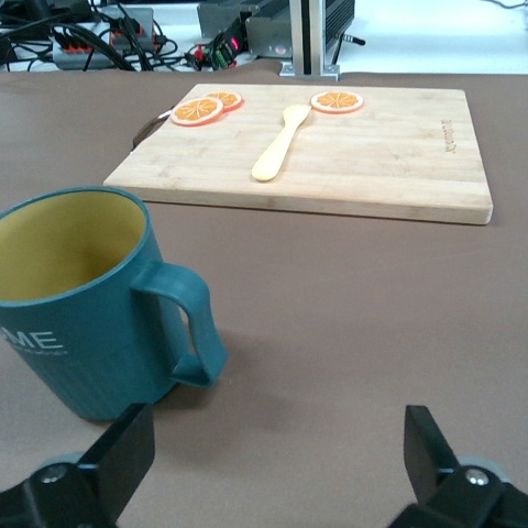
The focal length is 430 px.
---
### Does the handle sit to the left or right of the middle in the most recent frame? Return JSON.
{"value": "left"}

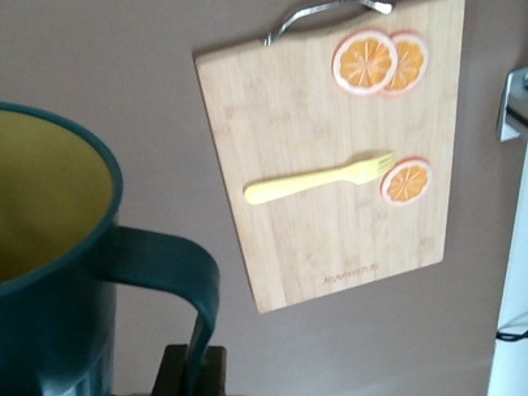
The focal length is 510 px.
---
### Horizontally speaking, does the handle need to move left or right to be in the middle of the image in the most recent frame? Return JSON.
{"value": "left"}

